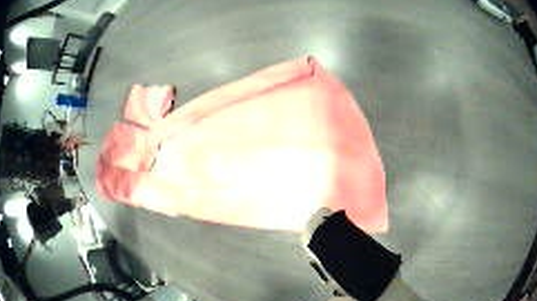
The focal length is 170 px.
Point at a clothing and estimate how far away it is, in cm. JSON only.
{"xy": [272, 146], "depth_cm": 23.0}
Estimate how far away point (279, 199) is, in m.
0.23
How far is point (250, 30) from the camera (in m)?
0.24
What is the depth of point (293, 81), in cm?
20.5
